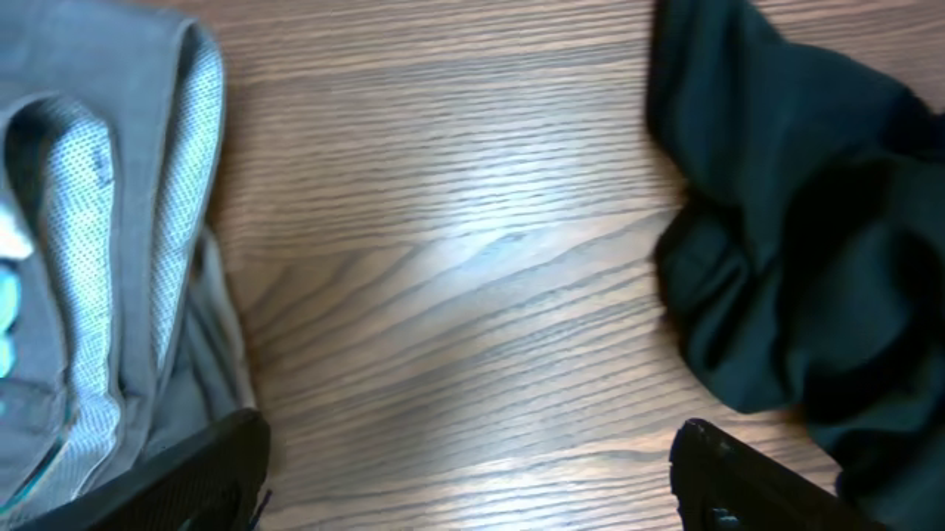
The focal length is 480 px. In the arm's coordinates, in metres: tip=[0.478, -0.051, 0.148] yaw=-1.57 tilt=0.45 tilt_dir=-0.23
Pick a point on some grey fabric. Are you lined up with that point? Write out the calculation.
Grey fabric: pixel (102, 221)
Spot straight below the gripper: (439, 327)
Offset right in the picture ≈ -0.109 m
Offset up in the picture ≈ 0.045 m
Picture right, in the arm's axes = (cos(yaw), sin(yaw)) = (cos(-1.57), sin(-1.57)) = (0.001, -1.000)
Picture up, in the arm's axes = (-sin(yaw), cos(yaw)) = (1.000, 0.001)
Move = offset right × picture right + offset up × picture up = -0.109 × (0.001, -1.000) + 0.045 × (1.000, 0.001) = (0.045, 0.109) m
Target = tip + move = (0.478, -0.051) + (0.045, 0.109) = (0.523, 0.058) m
Distance to move = √(0.045² + 0.109²) = 0.118 m
Lined up (within 0.02 m)? 0.118 ≥ 0.02, so no
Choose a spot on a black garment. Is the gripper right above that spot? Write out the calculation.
Black garment: pixel (799, 221)
Spot straight below the gripper: (439, 327)
Offset right in the picture ≈ 0.163 m
Offset up in the picture ≈ 0.054 m
Picture right, in the arm's axes = (cos(yaw), sin(yaw)) = (cos(-1.57), sin(-1.57)) = (0.001, -1.000)
Picture up, in the arm's axes = (-sin(yaw), cos(yaw)) = (1.000, 0.001)
Move = offset right × picture right + offset up × picture up = 0.163 × (0.001, -1.000) + 0.054 × (1.000, 0.001) = (0.054, -0.163) m
Target = tip + move = (0.478, -0.051) + (0.054, -0.163) = (0.532, -0.214) m
Distance to move = √(0.054² + (-0.163)²) = 0.172 m
Lined up (within 0.02 m)? 0.172 ≥ 0.02, so no
